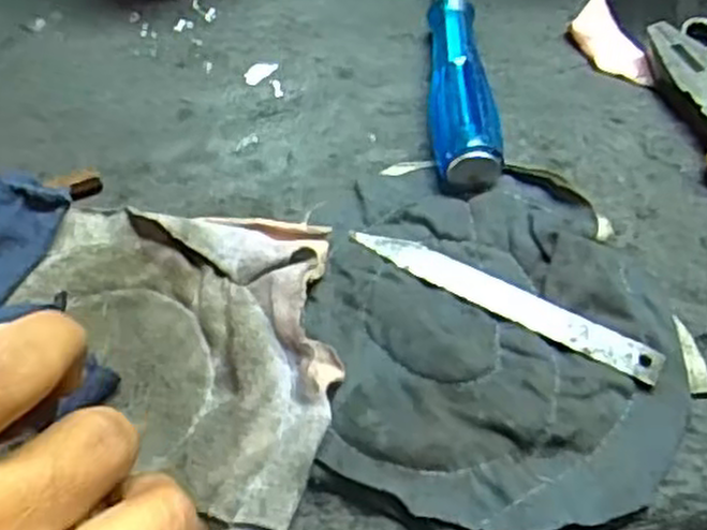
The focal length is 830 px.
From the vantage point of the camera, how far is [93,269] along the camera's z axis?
0.316m

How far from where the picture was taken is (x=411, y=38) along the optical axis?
40.1 centimetres

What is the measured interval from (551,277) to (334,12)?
0.187 m

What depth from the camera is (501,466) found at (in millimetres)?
267

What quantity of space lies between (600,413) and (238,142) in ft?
0.623

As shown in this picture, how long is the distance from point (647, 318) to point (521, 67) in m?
0.147

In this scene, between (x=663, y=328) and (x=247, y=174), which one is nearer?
(x=663, y=328)

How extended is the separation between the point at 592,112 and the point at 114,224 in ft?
0.697

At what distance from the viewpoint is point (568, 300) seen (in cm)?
30.1

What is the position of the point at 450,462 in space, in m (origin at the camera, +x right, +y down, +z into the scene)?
(0.031, 0.063, 0.266)

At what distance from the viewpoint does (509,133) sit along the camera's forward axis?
1.199 feet

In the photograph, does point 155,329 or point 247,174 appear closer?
point 155,329

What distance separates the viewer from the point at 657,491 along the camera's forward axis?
0.884 ft

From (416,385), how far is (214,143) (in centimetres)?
14.7

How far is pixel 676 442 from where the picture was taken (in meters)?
0.277

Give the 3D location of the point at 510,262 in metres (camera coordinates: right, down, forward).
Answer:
(0.060, -0.001, 0.318)

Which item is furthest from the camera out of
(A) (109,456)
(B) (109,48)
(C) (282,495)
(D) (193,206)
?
(B) (109,48)

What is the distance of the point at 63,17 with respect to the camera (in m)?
0.405

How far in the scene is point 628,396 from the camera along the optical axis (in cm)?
28.7

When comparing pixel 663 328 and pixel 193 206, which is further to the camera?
pixel 193 206

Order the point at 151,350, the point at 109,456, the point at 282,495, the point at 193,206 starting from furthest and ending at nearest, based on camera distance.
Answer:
the point at 193,206 → the point at 151,350 → the point at 282,495 → the point at 109,456

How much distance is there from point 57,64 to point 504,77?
0.208 meters

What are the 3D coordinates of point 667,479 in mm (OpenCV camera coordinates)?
(103, 70, 272)
